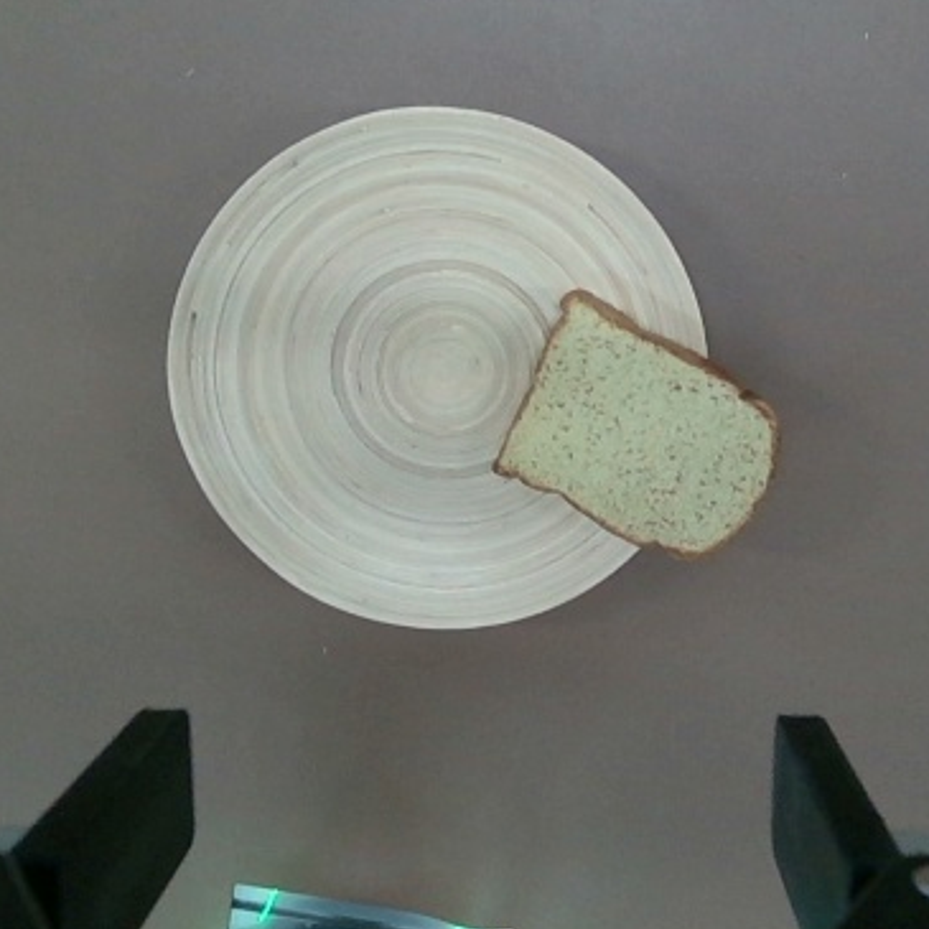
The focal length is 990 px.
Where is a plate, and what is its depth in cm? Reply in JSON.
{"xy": [367, 403], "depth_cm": 57.8}
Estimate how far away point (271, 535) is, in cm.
57.9
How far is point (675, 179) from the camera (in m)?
0.557
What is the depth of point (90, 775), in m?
0.128
